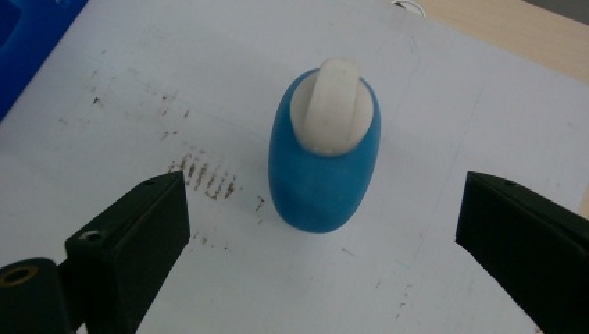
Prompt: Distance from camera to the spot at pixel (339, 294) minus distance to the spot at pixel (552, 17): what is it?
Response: About -7.1cm.

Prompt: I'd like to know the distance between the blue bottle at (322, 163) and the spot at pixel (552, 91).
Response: About 29.8cm.

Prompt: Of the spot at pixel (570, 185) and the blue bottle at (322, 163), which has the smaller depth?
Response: The blue bottle at (322, 163).

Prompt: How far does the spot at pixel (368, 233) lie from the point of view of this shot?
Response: About 29.1cm.

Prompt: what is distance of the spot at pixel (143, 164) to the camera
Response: About 31.2cm.

